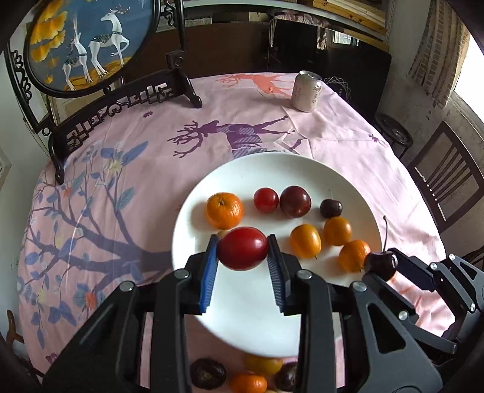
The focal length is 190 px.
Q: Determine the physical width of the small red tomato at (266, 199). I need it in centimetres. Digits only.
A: 3.1
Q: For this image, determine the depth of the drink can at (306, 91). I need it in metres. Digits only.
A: 0.351
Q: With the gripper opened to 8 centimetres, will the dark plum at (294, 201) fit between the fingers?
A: Yes
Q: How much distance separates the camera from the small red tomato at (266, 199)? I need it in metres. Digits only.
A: 0.220
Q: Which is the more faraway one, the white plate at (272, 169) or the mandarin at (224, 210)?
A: white plate
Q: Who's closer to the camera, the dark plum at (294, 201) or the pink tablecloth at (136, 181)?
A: dark plum
